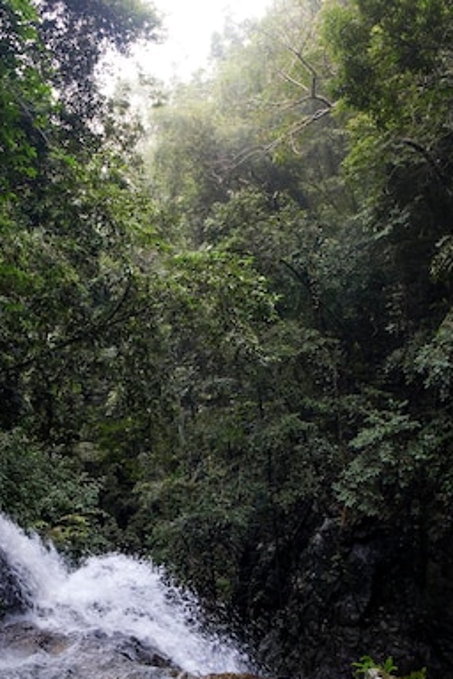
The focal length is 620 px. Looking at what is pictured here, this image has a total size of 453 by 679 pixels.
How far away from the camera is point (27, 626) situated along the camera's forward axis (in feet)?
21.5

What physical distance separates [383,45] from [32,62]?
4017 millimetres

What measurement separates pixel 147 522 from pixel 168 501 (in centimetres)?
127

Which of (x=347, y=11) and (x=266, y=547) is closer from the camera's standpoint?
(x=347, y=11)

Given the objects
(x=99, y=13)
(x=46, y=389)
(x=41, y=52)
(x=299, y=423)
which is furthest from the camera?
(x=99, y=13)

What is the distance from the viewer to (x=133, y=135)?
33.4ft

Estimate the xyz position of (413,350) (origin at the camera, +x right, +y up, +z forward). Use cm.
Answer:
(276, -20, 937)

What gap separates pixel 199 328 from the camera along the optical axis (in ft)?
26.2

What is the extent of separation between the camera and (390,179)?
10048mm

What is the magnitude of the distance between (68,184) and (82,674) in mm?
4885

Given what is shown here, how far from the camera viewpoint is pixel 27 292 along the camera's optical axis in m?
7.06

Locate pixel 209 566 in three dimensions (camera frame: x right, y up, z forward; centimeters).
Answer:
(-30, -420, 1097)

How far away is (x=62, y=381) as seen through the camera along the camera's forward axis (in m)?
7.50

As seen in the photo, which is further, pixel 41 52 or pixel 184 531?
pixel 184 531

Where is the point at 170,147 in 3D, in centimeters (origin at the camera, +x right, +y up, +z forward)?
(-132, 442, 1492)

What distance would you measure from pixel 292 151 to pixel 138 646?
10.1m

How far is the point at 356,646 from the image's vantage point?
907 centimetres

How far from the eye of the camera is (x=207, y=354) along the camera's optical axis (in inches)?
462

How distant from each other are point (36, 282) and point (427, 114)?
5635mm

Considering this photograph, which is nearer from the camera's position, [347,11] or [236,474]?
[347,11]

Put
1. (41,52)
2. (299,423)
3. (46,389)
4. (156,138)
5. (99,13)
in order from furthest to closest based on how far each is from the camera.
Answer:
(156,138)
(99,13)
(299,423)
(46,389)
(41,52)

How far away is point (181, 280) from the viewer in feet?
24.4

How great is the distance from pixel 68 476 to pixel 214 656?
168 inches
